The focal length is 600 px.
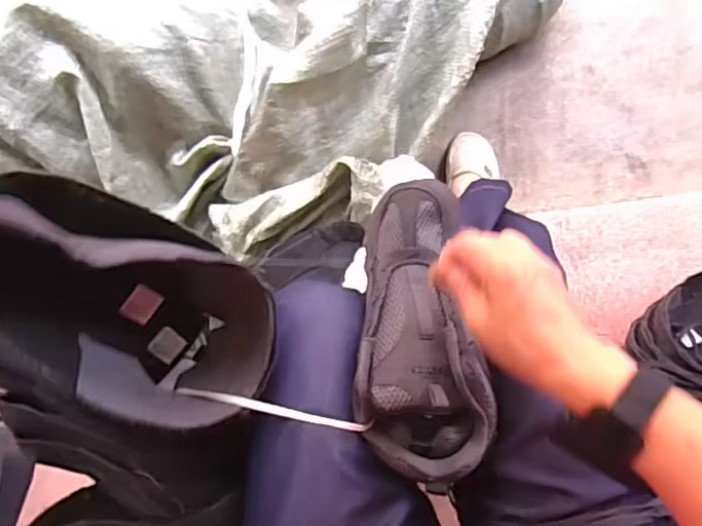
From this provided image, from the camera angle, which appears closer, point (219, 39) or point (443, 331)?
point (443, 331)

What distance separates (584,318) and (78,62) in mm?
769

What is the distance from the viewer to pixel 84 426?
536 mm

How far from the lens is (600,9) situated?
1.050 m

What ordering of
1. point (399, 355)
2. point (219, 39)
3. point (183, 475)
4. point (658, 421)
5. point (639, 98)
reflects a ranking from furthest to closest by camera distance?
point (639, 98) > point (219, 39) > point (183, 475) > point (399, 355) > point (658, 421)

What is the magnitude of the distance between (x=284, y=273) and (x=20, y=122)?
0.366 m

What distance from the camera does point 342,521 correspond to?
0.440 m

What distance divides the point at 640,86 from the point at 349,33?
528 millimetres

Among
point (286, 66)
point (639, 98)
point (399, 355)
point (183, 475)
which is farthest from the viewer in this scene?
point (639, 98)

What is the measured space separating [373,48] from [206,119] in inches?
10.05

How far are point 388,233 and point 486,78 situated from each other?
64.9 centimetres

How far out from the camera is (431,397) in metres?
0.422

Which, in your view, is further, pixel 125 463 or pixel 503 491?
pixel 125 463

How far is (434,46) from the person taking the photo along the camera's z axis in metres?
0.848

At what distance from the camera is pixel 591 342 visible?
34.8 centimetres

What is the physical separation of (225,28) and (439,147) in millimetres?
358

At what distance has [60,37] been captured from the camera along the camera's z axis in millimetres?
804

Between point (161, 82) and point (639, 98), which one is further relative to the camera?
point (639, 98)

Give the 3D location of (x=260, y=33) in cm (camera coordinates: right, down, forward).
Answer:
(-12.3, -32.4, 94.4)

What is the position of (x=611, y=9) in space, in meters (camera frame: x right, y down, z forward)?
(0.452, -0.429, 1.049)

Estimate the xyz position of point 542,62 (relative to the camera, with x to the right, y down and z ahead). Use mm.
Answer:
(330, -335, 1040)

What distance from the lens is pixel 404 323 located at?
45.0cm

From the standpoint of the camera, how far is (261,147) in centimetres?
83.8
